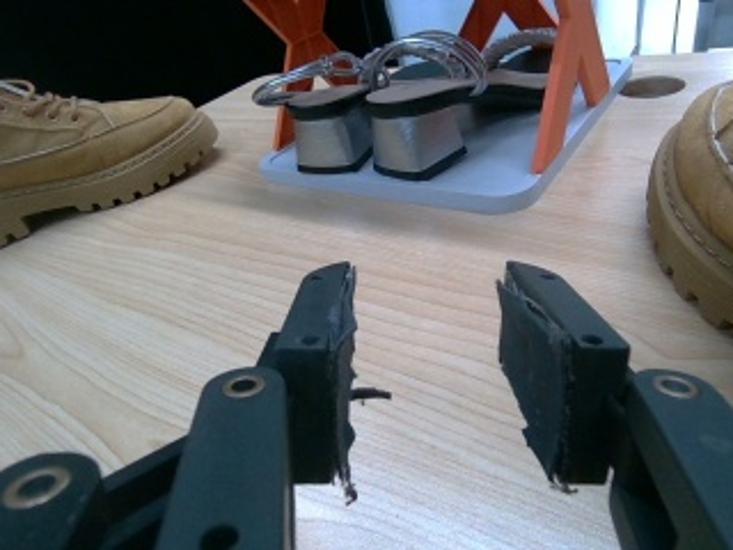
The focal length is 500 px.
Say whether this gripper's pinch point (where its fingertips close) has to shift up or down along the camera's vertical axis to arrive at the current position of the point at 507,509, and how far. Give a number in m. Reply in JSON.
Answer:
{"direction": "down", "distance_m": 0.069}

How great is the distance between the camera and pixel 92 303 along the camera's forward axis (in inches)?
12.77

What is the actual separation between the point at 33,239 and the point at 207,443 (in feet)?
1.52

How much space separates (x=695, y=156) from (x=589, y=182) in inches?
4.79

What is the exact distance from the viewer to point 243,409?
0.07 metres

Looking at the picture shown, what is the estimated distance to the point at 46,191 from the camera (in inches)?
17.04

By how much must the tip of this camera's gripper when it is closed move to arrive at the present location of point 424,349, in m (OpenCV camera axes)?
(0.013, 0.027, 0.110)

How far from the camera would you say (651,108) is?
358 millimetres

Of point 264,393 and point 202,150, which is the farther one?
point 202,150

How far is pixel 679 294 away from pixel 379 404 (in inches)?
5.39

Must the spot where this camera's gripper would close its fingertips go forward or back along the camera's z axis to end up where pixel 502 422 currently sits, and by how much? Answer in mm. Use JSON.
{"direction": "forward", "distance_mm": 71}

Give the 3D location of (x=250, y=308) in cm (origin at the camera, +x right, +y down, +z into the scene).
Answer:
(-6.4, 1.8, 27.9)

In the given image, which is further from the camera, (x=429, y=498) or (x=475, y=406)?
(x=475, y=406)

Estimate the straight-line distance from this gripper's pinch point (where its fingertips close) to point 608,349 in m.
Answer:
0.05

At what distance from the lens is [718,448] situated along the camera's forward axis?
0.06 meters

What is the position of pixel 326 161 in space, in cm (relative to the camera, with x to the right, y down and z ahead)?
(-2.9, -8.2, 36.3)

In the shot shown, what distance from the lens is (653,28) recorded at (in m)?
1.96

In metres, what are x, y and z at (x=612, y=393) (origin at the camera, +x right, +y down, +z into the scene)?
(0.037, 0.018, 0.072)

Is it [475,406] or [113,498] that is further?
[475,406]

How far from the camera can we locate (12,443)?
0.24 metres

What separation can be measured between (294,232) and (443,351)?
6.15 inches

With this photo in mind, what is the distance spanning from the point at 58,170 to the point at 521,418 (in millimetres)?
420

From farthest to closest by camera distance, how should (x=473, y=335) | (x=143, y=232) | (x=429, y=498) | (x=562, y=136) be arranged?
(x=143, y=232), (x=562, y=136), (x=473, y=335), (x=429, y=498)

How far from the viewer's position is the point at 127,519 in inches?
2.46

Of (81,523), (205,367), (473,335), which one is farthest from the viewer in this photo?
(205,367)

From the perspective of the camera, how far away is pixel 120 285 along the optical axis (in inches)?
13.22

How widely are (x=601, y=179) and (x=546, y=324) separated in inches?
9.93
